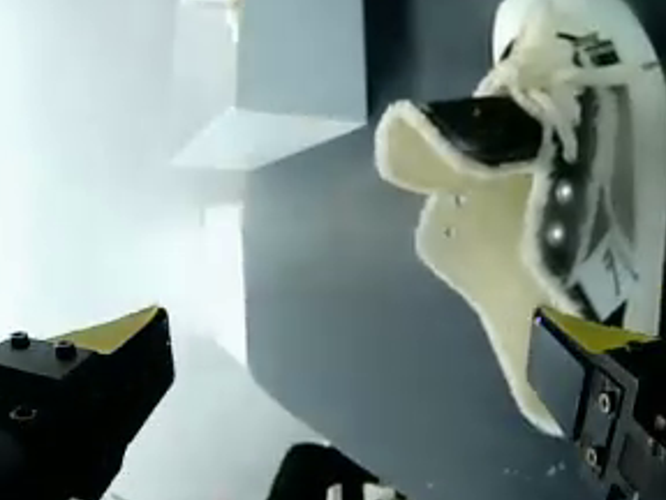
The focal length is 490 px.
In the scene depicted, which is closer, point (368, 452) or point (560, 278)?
point (560, 278)

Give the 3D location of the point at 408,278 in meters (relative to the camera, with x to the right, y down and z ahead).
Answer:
(0.066, 0.027, 0.434)

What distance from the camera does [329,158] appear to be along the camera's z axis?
0.557m

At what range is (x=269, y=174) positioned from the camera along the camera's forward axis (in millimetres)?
728

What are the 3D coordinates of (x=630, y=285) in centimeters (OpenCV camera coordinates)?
(14.2, 2.4, 20.6)

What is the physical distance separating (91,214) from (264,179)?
101.7cm

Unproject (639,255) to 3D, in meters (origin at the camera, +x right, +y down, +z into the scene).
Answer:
(0.149, 0.010, 0.207)

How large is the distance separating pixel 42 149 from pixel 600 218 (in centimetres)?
163.7

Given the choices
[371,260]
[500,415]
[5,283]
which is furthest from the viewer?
[5,283]

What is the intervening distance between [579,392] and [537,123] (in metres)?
0.151

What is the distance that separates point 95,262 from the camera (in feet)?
4.956

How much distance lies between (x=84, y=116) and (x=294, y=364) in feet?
4.091

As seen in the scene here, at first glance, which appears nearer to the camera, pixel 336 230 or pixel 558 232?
pixel 558 232

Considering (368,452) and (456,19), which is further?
(368,452)

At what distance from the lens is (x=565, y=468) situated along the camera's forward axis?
0.283m

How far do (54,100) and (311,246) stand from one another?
128.9cm

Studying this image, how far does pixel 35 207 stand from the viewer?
4.597 ft

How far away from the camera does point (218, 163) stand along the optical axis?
2.383 feet

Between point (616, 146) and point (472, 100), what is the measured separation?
75 mm

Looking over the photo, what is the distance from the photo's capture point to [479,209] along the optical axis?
253 mm

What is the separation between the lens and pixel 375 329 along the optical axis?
1.592ft

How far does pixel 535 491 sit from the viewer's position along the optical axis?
12.03 inches

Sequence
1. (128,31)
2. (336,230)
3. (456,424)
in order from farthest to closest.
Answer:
1. (128,31)
2. (336,230)
3. (456,424)
